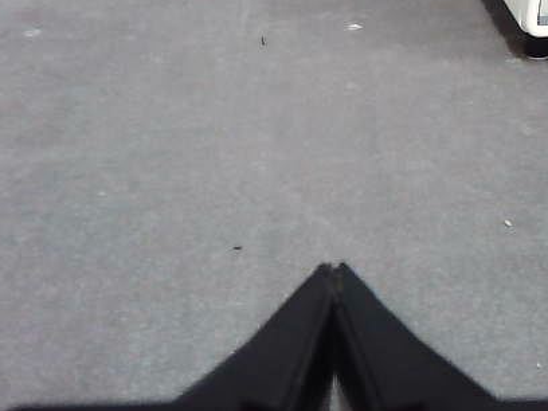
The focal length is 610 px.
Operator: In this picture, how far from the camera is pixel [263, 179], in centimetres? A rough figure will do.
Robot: 34 cm from the camera.
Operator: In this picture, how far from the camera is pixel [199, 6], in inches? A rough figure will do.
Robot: About 22 in from the camera.
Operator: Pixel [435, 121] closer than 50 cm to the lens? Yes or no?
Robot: Yes.
